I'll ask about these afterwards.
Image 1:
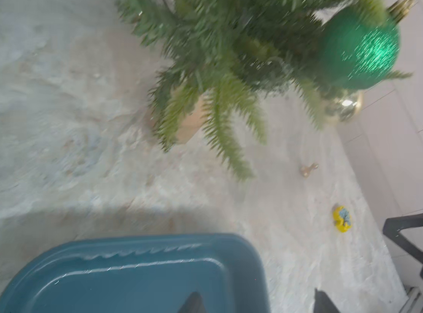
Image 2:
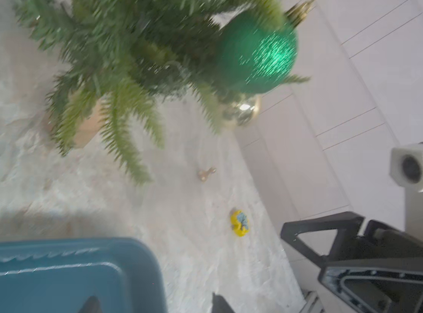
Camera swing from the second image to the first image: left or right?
left
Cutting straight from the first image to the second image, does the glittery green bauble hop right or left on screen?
left
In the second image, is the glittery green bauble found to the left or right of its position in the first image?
left
